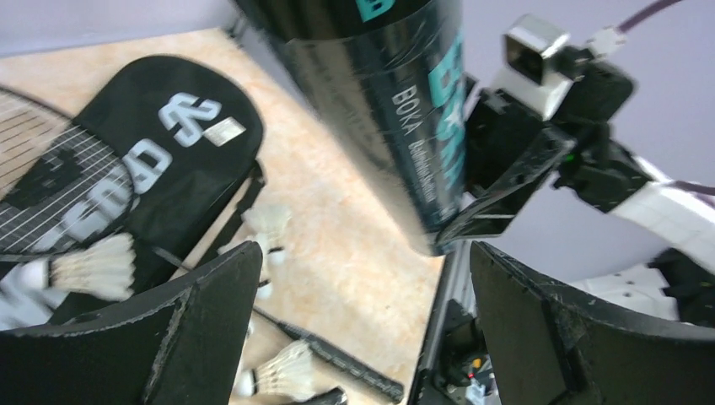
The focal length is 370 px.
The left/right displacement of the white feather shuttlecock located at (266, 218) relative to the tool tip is 5.3 in left.
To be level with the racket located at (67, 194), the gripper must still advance 6.8 in.
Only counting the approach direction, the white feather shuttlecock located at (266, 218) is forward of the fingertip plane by 9.0 in.
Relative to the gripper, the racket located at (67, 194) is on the left.
